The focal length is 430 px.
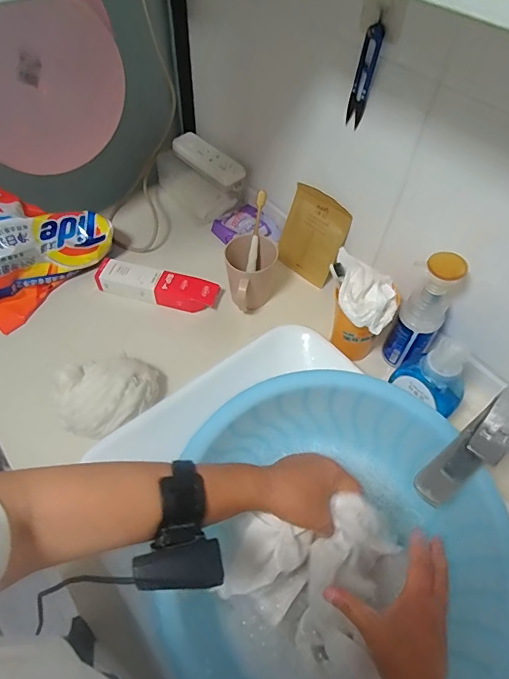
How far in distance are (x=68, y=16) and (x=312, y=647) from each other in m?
0.827

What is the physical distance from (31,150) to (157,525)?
0.673 m

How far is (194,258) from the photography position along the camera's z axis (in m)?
0.866

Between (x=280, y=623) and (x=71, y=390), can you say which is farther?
(x=71, y=390)

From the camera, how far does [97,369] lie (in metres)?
0.577

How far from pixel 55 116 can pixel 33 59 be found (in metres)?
0.127

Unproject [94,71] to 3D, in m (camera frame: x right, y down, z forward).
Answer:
(-0.250, -0.417, 0.663)

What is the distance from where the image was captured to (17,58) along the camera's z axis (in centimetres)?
51.8

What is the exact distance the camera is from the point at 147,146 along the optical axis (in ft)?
2.832

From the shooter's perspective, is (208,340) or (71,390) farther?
(208,340)

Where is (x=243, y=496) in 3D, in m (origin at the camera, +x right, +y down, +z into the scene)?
(-0.010, 0.134, 0.368)

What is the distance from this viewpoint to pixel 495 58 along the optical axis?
45.7cm

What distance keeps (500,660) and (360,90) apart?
0.638m

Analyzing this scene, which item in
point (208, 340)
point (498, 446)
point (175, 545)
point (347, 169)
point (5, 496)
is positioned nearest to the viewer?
point (5, 496)

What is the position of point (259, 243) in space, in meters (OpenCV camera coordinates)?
(0.007, -0.154, 0.700)

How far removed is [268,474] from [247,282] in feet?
1.149

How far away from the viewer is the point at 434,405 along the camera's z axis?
0.553 meters

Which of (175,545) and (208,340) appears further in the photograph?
(208,340)

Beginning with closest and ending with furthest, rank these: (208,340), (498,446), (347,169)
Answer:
(498,446) < (347,169) < (208,340)

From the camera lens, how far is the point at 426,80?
483mm

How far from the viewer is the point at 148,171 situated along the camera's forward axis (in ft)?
2.931

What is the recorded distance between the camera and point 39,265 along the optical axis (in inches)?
28.16

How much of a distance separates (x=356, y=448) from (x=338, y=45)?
1.706 feet
